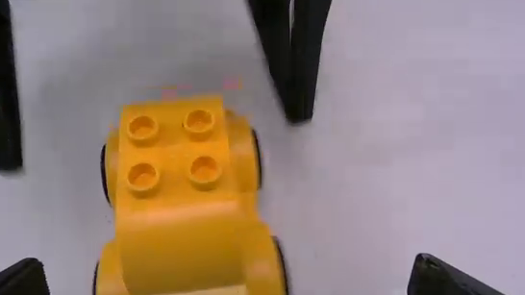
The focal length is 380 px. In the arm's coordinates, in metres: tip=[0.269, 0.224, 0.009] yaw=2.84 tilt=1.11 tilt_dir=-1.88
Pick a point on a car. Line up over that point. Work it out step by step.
Car: pixel (181, 241)
Spot straight below the gripper: (226, 289)
Offset right in the picture ≈ -0.012 m
Offset up in the picture ≈ 0.008 m
Picture right, in the arm's axes = (cos(yaw), sin(yaw)) = (cos(2.84), sin(2.84)) = (-0.955, 0.297)
Picture up, in the arm's axes = (-sin(yaw), cos(yaw)) = (-0.297, -0.955)
Move = offset right × picture right + offset up × picture up = -0.012 × (-0.955, 0.297) + 0.008 × (-0.297, -0.955) = (0.009, -0.011) m
Goal = tip + move = (0.269, 0.224) + (0.009, -0.011) = (0.278, 0.213) m
Distance to move = √(0.009² + (-0.011)²) = 0.014 m
Lined up before the move (within 0.02 m)? 0.014 < 0.02, so yes
